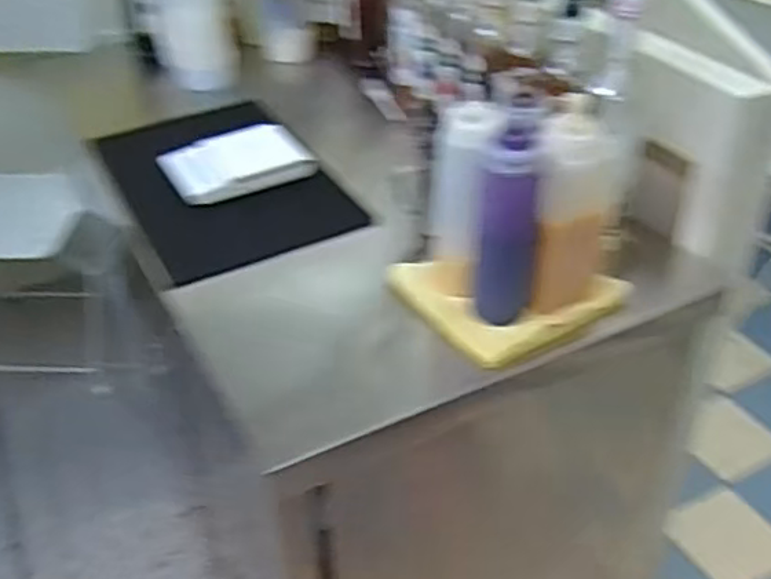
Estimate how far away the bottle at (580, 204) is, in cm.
88.1
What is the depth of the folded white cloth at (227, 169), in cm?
123.3
